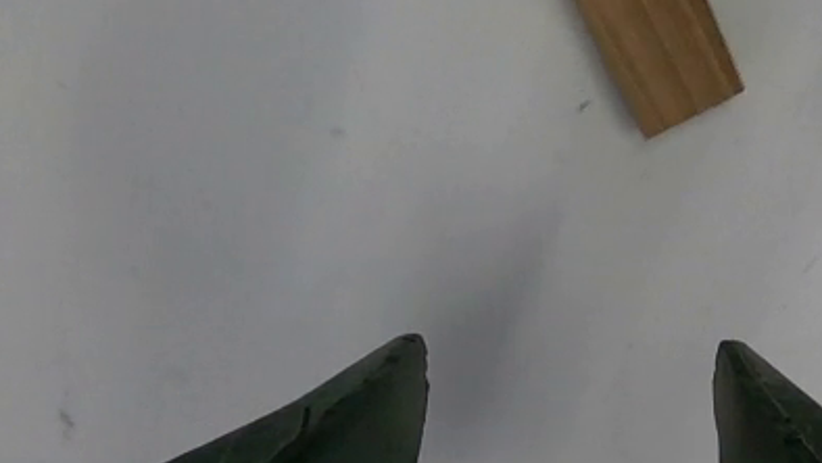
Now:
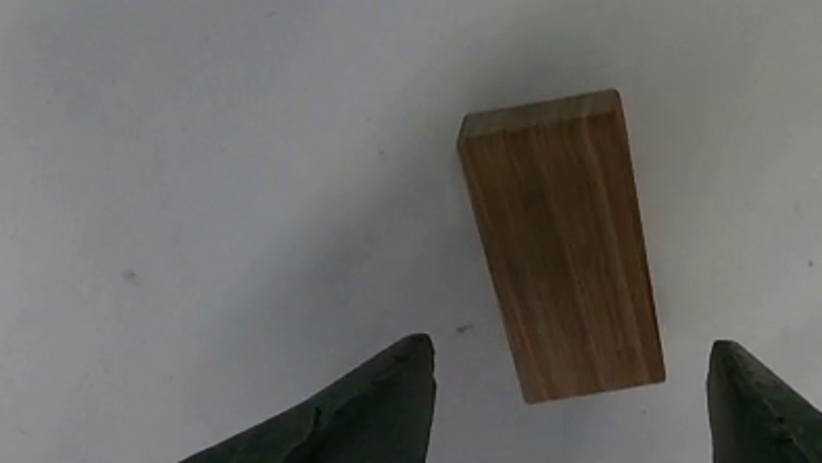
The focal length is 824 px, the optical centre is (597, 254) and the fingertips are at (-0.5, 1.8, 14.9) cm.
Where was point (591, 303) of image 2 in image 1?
[672, 38]
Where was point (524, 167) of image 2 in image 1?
out of view
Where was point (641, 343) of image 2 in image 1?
[717, 60]
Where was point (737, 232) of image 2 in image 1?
out of view
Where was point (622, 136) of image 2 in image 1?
out of view
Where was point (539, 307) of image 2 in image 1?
[635, 52]
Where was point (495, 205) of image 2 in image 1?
out of view
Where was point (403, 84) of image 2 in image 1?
out of view
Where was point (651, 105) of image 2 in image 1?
out of view
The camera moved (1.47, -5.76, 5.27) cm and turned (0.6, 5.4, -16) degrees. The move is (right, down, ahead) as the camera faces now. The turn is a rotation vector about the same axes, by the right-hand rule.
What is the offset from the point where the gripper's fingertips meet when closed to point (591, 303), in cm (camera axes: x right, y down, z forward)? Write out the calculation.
Same point in image 1: (672, 38)
Lens distortion: small
Without the rotation = (672, 38) rotated by (-0.6, -5.4, 16) degrees = (650, 67)
Disparity in y = 67 - 303 = -236 px
Pixels from centre = 67 - 254 = -187 px
Depth = (focal length × move down - pixels from centre × move ahead) / disparity = (824 × (-5.76) - (-187) × 5.27) / (-236) = (-4746.24 - (-985.49)) / (-236) = -3760.75 / (-236) = 15.9 cm
Right of the camera = (x - centre x) × depth / focal length = (591 - 597) × 15.9 / 824 = -0.1 cm
Down from the camera = (y - centre y) × depth / focal length = (303 - 254) × 15.9 / 824 = 0.9 cm
Offset = (right, down, depth) - fingertips = (-0.1, 0.9, 15.9) - (-0.5, 1.8, 14.9) = (0.4, -0.9, 1.0) cm
Between the fingers? maybe
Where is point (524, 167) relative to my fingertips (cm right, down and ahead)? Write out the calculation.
Same point in image 1: out of view, so can't triangulate
Estimated depth ≈ 14.4 cm
Right of the camera = (x - centre x) × depth / focal length = (524 - 597) × 14.4 / 824 = -1.3 cm
Down from the camera = (y - centre y) × depth / focal length = (167 - 254) × 14.4 / 824 = -1.5 cm
Offset = (right, down, depth) - fingertips = (-1.3, -1.5, 14.4) - (-0.5, 1.8, 14.9) = (-0.8, -3.3, -0.5) cm
Between the fingers? no
